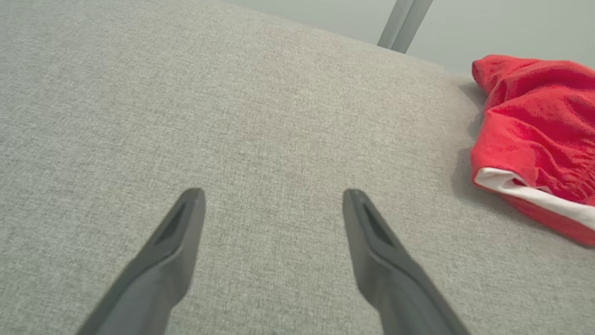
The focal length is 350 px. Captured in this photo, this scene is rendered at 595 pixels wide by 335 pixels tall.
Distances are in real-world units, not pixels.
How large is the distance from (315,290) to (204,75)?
0.565 feet

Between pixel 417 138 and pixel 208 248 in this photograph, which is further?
pixel 417 138

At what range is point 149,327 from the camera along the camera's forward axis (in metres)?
0.07

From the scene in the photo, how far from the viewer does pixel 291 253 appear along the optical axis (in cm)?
16.8

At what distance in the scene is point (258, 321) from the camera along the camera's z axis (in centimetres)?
14.3

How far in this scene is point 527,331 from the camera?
0.18 meters

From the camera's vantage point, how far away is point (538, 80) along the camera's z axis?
0.893 ft

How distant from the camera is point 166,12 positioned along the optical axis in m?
0.32

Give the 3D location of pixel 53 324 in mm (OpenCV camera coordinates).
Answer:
(-92, 59, 119)

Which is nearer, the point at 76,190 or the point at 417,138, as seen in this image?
the point at 76,190

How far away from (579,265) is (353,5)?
560mm

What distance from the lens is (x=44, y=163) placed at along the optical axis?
0.16 meters

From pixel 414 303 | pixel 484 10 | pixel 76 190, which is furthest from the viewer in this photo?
pixel 484 10

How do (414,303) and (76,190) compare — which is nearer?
(414,303)

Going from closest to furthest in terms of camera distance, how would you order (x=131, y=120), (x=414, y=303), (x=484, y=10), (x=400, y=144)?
(x=414, y=303) → (x=131, y=120) → (x=400, y=144) → (x=484, y=10)

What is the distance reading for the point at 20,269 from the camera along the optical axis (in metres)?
0.13

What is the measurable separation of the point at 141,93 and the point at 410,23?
1.939ft

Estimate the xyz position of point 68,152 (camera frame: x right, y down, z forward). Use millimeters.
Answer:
(-118, -8, 169)

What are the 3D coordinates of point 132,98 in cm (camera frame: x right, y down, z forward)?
(-10.3, -4.4, 21.1)

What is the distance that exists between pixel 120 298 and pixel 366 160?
0.623 feet

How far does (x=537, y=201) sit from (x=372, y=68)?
0.18 meters

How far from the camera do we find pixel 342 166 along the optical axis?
0.22 m
